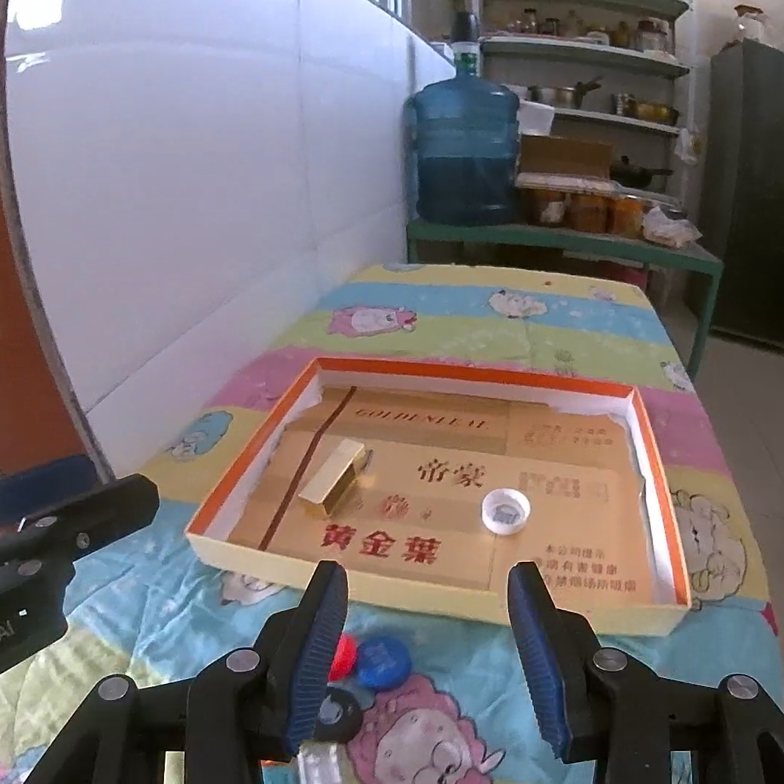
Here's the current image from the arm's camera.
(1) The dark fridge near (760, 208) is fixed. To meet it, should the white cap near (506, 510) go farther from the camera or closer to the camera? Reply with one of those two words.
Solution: farther
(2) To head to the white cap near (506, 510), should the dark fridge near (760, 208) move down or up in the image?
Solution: down
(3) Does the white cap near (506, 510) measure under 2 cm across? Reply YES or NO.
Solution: NO
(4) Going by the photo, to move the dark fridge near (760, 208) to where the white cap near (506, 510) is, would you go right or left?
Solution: left
